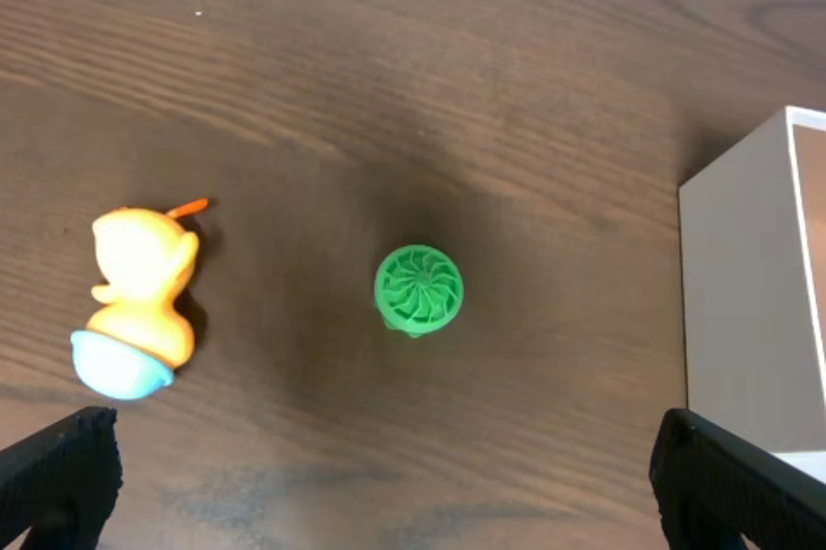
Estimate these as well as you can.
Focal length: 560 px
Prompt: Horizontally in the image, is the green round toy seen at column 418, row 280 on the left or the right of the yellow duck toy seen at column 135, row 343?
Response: right

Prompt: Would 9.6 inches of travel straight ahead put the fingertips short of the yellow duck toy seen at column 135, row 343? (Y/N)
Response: N

